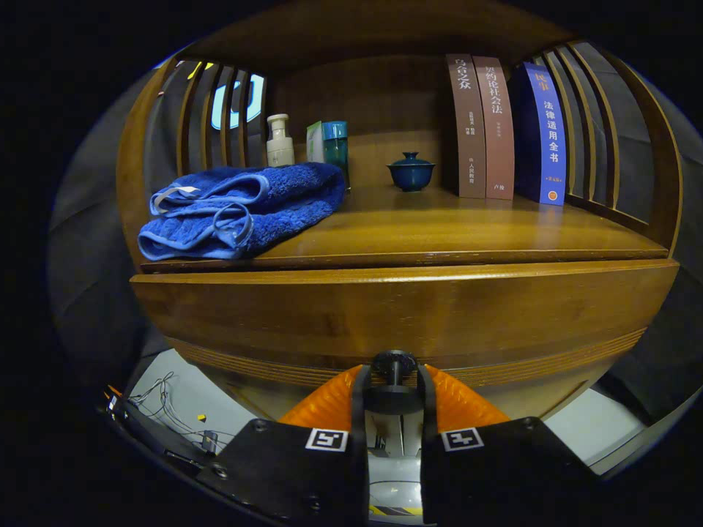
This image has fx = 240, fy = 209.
Which of the two, the countertop located at (449, 230) or the small dark lidded cup located at (411, 171), is further from the camera? Answer in a sentence. Of the two, the countertop located at (449, 230) and the small dark lidded cup located at (411, 171), the farther is the small dark lidded cup.
Please compute the straight-line distance between the cream pump bottle located at (280, 140) and the surface at (207, 266). Answer in mm. Answer in a sentence. The actual distance between the cream pump bottle located at (280, 140) and the surface at (207, 266) is close to 281 millimeters.
Please report the distance between the lens and the surface at (207, 266). Answer in mm. Answer in a sentence. The surface at (207, 266) has a depth from the camera of 156 millimeters.
How much deeper does the cream pump bottle located at (280, 140) sit in the image than the folded blue towel located at (241, 208)? Answer in mm. Answer in a sentence. The distance from the camera to the cream pump bottle located at (280, 140) exceeds that to the folded blue towel located at (241, 208) by 183 millimeters.
Need to know the nearer one: the surface at (458, 181) or the small dark round knob located at (394, 364). Answer in a sentence. Comparing the surface at (458, 181) with the small dark round knob located at (394, 364), the nearer to the camera is the small dark round knob located at (394, 364).
Taking 140 millimeters as the threshold, is the surface at (488, 255) beyond it from the camera? True or false? False
For the log: distance between the surface at (474, 129) and the small dark lidded cup located at (411, 171)? Answer in mm. Answer in a sentence. distance from the surface at (474, 129) to the small dark lidded cup located at (411, 171) is roughly 113 millimeters
What depth does the camera see the surface at (534, 204) at? Answer in mm. Answer in a sentence. The surface at (534, 204) has a depth from the camera of 223 millimeters.
